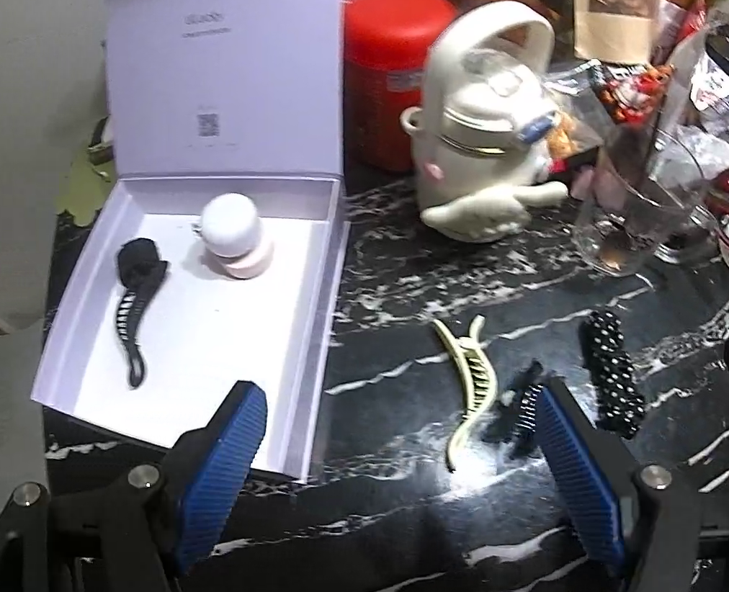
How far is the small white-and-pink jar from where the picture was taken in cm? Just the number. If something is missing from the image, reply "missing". 33.0
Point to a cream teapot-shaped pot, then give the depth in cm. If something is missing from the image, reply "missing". <482, 142>, 25.7 cm
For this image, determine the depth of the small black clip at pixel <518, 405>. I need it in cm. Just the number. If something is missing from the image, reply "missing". 28.4
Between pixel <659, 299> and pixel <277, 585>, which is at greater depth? pixel <659, 299>
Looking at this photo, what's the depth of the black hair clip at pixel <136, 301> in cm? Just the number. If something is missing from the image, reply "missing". 35.1
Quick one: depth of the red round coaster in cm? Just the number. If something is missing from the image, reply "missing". missing
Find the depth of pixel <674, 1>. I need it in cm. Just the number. 34.1
